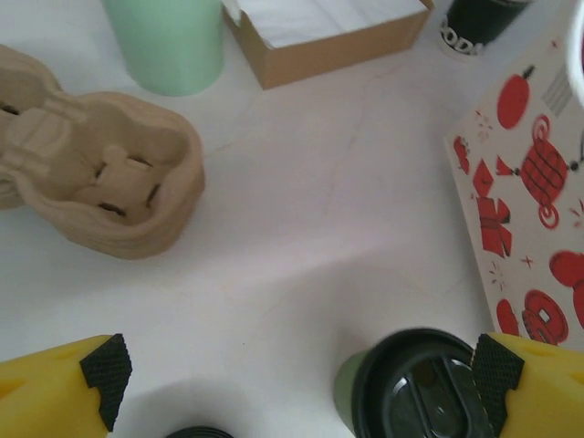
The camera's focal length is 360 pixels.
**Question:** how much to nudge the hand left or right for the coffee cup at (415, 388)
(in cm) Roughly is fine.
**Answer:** Estimate: 6 centimeters to the right.

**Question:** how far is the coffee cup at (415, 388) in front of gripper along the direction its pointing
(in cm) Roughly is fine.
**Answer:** About 6 centimeters, forward only.

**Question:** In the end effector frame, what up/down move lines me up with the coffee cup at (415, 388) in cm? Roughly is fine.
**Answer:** You need 9 centimeters down.

